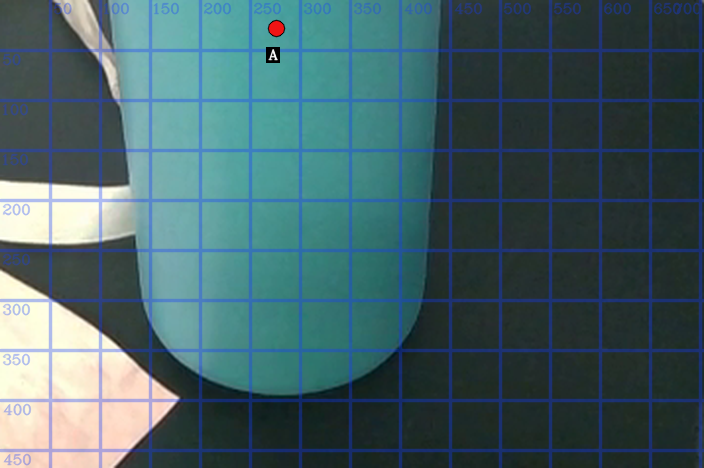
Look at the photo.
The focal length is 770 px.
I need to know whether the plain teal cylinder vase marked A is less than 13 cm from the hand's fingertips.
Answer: Yes.
